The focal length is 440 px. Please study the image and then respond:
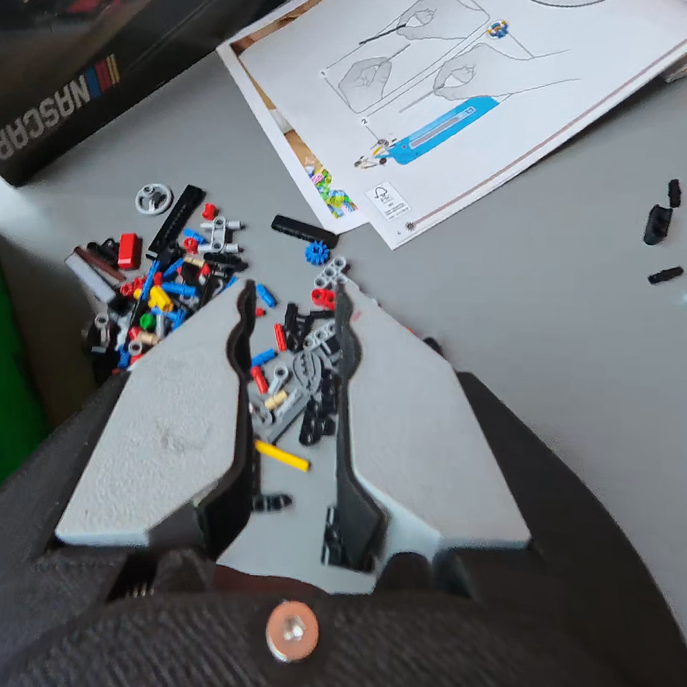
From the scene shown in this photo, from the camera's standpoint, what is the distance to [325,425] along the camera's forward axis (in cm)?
22.1

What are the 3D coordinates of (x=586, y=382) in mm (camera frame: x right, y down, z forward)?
(120, 18, 235)

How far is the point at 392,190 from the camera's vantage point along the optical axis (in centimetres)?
26.8

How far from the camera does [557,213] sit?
26.5 centimetres

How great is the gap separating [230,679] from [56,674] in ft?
0.061

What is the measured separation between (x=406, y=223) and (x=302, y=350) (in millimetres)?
99

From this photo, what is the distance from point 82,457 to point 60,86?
280 millimetres

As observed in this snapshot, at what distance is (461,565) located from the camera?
0.210ft

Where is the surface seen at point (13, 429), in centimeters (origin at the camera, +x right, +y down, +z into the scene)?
(-14.8, 3.8, 18.3)

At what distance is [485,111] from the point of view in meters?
0.277

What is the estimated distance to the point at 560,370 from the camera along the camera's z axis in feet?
0.778

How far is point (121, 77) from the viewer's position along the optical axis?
26.9 cm

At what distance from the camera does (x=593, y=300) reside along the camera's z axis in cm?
24.9

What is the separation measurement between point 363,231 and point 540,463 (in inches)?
7.96

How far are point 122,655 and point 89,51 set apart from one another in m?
0.318

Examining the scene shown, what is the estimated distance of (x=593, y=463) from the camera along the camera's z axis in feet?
0.735

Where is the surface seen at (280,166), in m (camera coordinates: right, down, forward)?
(-0.042, -0.116, 0.274)
